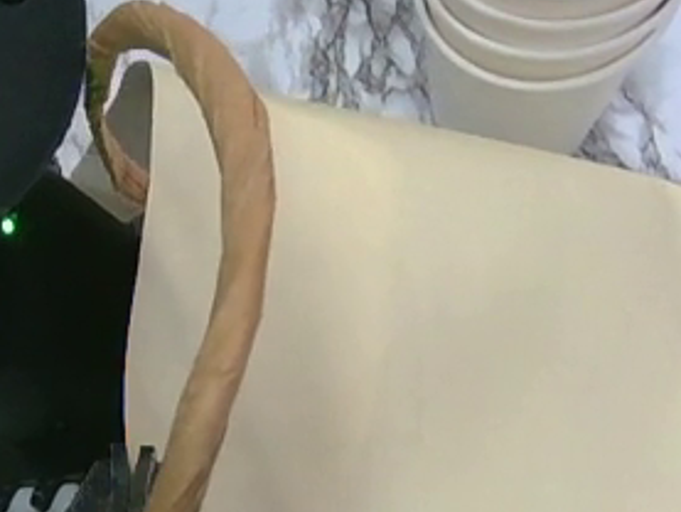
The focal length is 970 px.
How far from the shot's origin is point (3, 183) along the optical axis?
0.366 ft

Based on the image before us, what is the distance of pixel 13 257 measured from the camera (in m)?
0.17

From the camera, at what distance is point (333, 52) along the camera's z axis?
1.571 feet

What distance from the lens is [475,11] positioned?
1.045 feet

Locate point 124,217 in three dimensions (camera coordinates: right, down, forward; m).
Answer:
(-0.046, -0.008, 0.201)

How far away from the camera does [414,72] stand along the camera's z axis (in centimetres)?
47.3

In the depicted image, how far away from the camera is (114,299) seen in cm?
19.0

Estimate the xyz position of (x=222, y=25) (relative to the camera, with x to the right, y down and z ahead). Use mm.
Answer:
(-59, -113, 486)

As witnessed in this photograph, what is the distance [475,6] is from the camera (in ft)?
1.04

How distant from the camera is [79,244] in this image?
0.612ft

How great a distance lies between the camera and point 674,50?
47.1cm

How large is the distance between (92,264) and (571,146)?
277 millimetres

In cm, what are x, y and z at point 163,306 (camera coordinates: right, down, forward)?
(-3.1, 0.9, 16.9)

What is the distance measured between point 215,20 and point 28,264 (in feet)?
1.09
